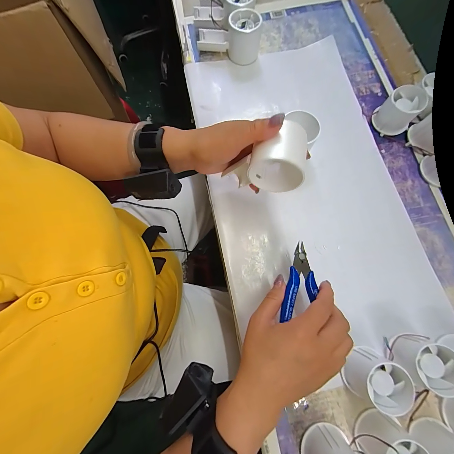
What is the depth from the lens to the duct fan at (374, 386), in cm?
25.8
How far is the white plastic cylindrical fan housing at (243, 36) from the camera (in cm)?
39.5
